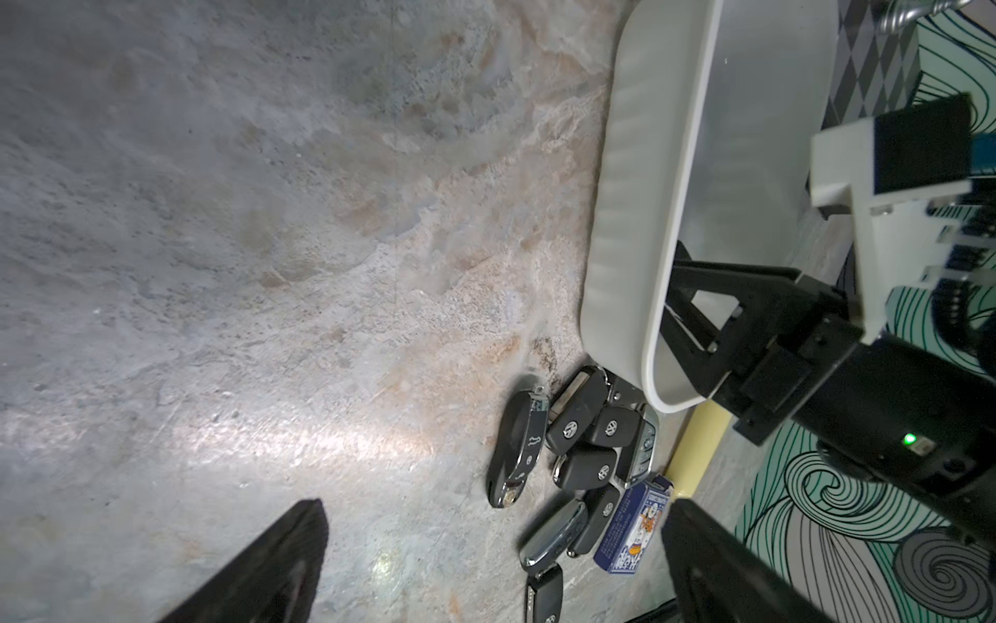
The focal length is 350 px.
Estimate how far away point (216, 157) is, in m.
0.121
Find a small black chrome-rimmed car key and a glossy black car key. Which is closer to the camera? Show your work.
Small black chrome-rimmed car key: at (527, 409), depth ≈ 22.3 cm
Glossy black car key: at (582, 470), depth ≈ 27.5 cm
Depths: 22.3 < 27.5
Closer to the camera: small black chrome-rimmed car key
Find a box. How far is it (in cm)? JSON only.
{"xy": [627, 537], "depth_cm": 34.5}
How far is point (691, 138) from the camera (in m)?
0.160
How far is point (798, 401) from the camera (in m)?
0.168
